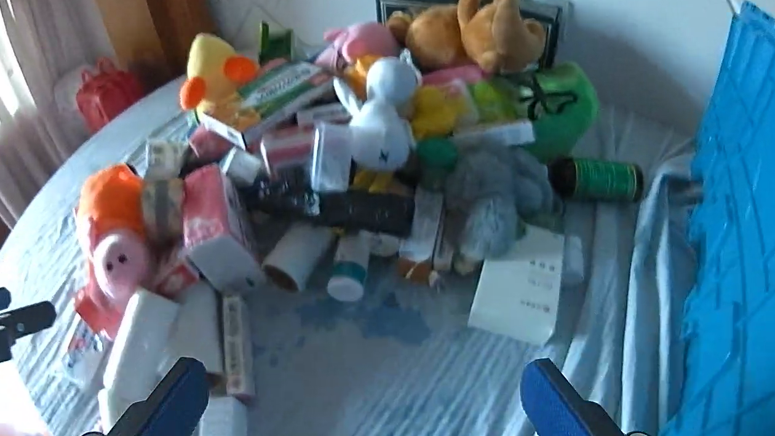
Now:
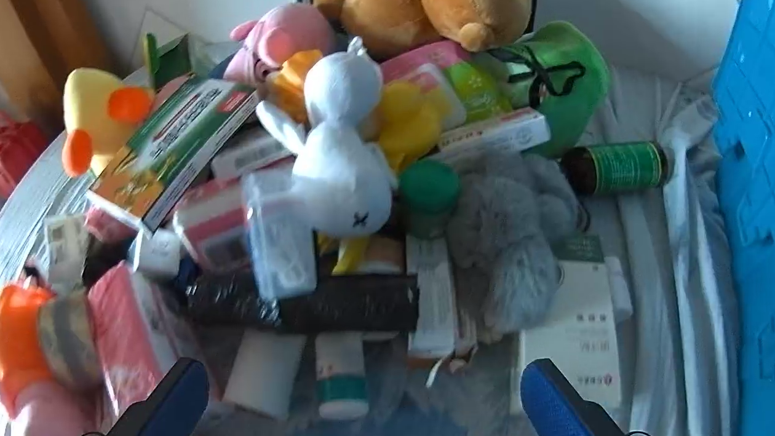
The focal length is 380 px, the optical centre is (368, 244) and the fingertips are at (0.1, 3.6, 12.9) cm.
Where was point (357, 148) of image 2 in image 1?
[392, 116]
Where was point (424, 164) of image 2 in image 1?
[438, 140]
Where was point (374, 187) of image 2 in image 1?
[398, 139]
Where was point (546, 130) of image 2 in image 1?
[532, 133]
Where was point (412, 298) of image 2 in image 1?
[407, 209]
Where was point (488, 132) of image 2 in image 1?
[489, 129]
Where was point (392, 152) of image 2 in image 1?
[418, 129]
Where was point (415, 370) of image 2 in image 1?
[404, 278]
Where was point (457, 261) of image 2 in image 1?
[447, 206]
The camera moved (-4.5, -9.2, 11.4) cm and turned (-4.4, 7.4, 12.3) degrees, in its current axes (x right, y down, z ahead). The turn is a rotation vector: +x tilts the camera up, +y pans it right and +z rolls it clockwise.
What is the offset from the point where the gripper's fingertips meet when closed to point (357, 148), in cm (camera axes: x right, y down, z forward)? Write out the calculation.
In image 1: (392, 116)
Lens distortion: too large to triangulate
Depth: about 24.4 cm
Right of the camera = (x - centre x) * depth / focal length = (357 - 368) * 24.4 / 380 = -0.7 cm
Down from the camera = (y - centre y) * depth / focal length = (148 - 244) * 24.4 / 380 = -6.2 cm
From the fingertips = (right, down, depth) - fingertips = (-0.7, -6.2, 24.4) - (0.1, 3.6, 12.9) = (-0.8, -9.8, 11.5) cm
Between the fingers? no
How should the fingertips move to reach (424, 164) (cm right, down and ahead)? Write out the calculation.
In image 1: (438, 140)
Lens distortion: too large to triangulate
Depth: about 26.7 cm
Right of the camera: about 4.0 cm
Down from the camera: about -5.8 cm
From the fingertips = (right, down, depth) - fingertips = (4.0, -5.8, 26.7) - (0.1, 3.6, 12.9) = (3.9, -9.4, 13.8) cm
Between the fingers? no
